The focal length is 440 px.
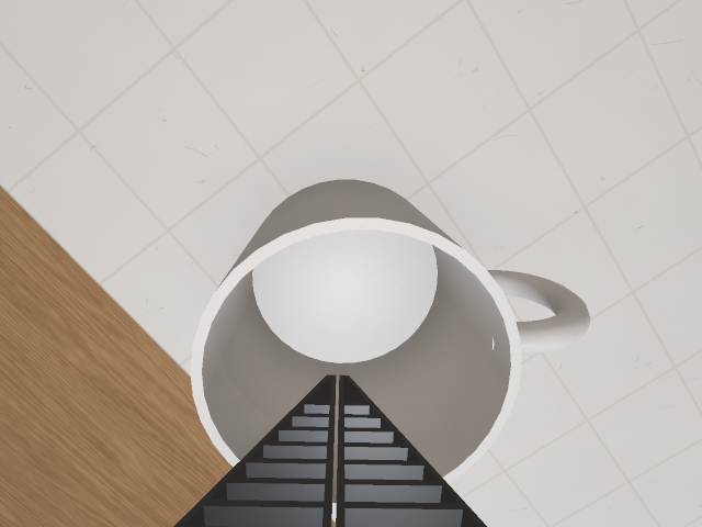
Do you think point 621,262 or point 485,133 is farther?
point 621,262

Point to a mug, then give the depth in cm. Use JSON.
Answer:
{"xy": [370, 326], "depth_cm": 20.6}

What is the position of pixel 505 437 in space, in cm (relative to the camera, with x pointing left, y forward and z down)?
(-8.2, 23.3, 9.2)

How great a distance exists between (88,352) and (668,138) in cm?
125.6

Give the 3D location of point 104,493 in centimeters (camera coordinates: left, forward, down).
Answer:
(69.6, 123.9, 65.0)

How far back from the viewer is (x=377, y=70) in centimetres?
17.7

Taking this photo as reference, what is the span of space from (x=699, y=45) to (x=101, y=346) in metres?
1.247

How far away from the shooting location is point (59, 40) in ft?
0.552

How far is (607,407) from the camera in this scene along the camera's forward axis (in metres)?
0.231

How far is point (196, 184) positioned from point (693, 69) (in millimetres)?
215

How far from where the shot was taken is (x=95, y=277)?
0.196 m

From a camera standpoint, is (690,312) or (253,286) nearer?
(253,286)

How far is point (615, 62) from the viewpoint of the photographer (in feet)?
0.595

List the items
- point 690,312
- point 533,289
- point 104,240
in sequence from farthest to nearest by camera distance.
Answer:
point 690,312, point 104,240, point 533,289

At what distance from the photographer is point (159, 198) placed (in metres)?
0.187

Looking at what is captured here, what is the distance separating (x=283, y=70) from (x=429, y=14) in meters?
0.062

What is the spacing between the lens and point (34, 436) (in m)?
1.174

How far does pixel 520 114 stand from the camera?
0.608 feet
